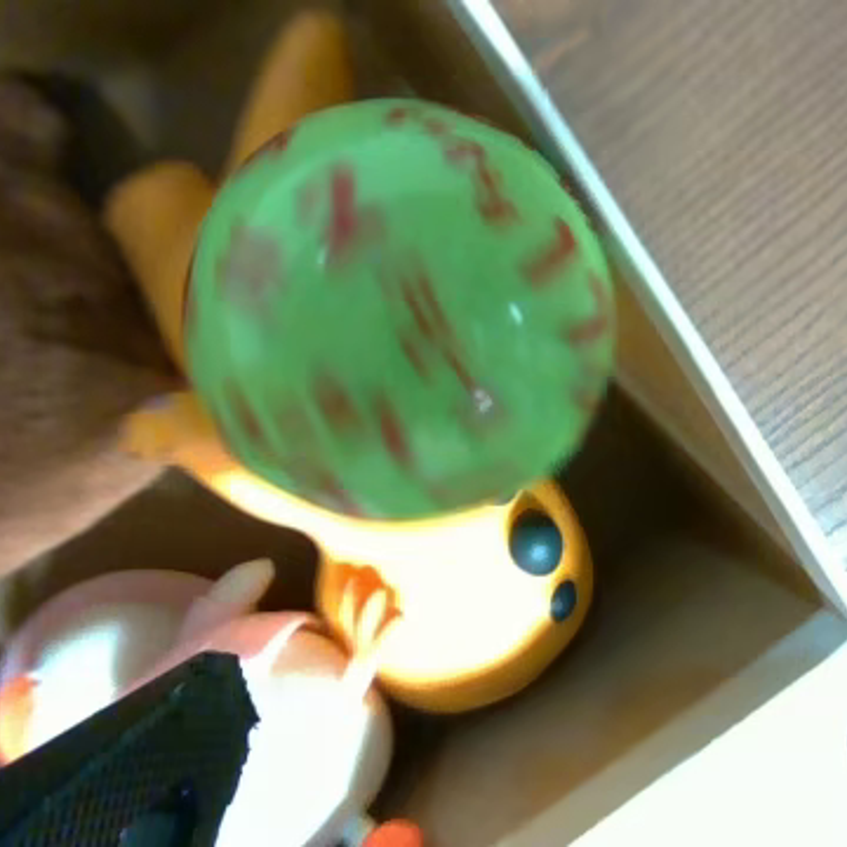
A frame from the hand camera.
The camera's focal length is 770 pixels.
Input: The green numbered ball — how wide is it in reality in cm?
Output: 5.8 centimeters
